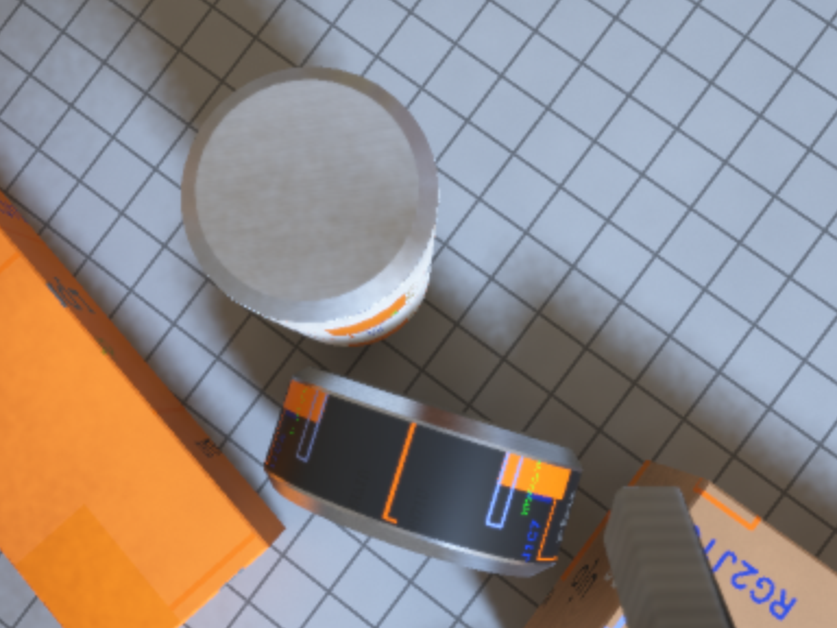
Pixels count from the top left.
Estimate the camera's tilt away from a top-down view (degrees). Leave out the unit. 4
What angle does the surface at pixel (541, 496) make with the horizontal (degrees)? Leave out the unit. 46
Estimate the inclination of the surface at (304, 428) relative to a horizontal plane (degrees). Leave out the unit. 51
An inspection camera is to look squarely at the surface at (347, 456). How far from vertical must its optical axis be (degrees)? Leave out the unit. 27
